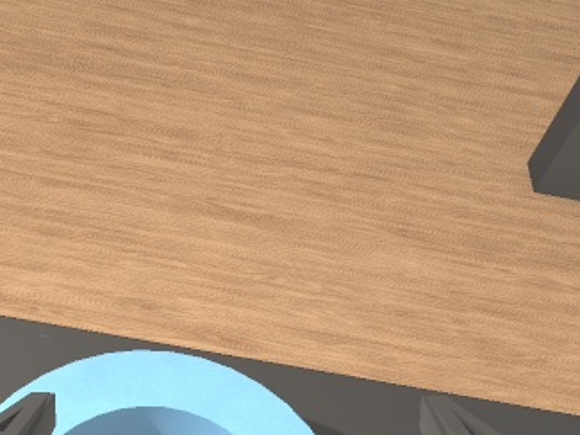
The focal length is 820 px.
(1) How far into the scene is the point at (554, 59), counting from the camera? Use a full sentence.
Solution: The distance between the lens and the point at (554, 59) is 6.9 feet.
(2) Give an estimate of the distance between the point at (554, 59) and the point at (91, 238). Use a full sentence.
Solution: The estimated distance from the point at (91, 238) to the point at (554, 59) is 4.2 feet.
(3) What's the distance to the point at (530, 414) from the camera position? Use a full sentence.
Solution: By my estimate, the point at (530, 414) is 1.1 feet from the camera.
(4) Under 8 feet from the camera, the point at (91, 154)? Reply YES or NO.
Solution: YES.
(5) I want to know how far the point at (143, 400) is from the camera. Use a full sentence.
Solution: The camera sees the point at (143, 400) at a depth of 0.8 feet.
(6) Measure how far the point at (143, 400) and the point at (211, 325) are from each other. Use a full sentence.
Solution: The actual distance between the point at (143, 400) and the point at (211, 325) is close to 3.6 feet.
